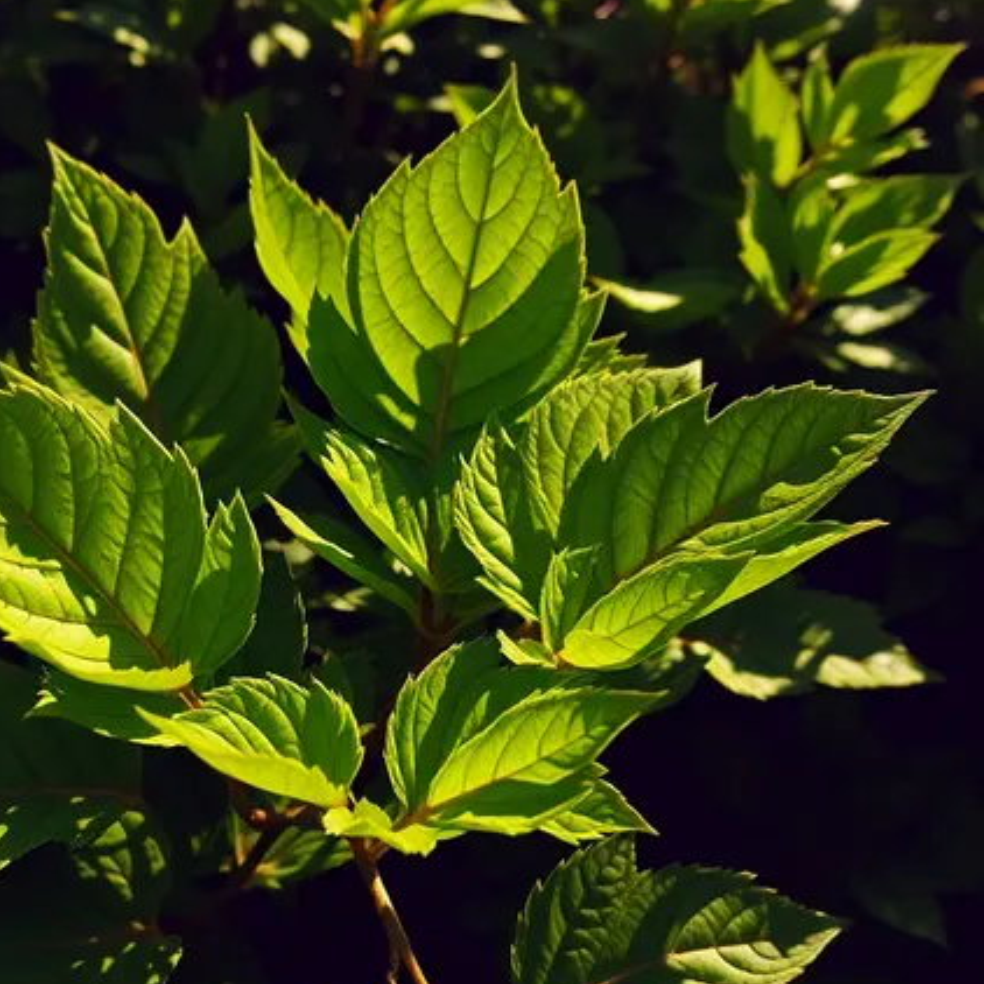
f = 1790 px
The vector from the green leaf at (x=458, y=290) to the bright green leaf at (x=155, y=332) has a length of 71 millimeters.
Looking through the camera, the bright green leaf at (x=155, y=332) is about 353 millimeters away.
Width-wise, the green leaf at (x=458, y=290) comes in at 44 millimeters.
